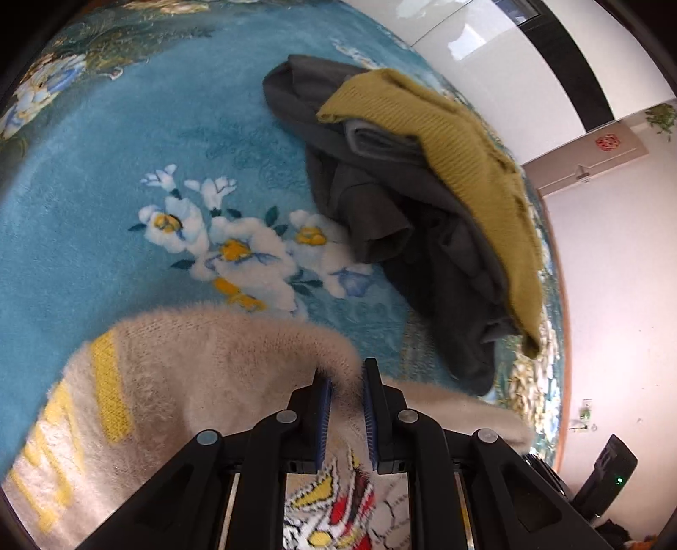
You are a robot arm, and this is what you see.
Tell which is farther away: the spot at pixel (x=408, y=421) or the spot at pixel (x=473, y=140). the spot at pixel (x=473, y=140)
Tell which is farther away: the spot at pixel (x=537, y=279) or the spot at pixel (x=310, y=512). the spot at pixel (x=537, y=279)
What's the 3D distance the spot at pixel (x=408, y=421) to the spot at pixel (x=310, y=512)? 6.1 inches
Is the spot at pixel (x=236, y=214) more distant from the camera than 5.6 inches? yes
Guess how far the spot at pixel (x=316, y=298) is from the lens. 9.1 inches
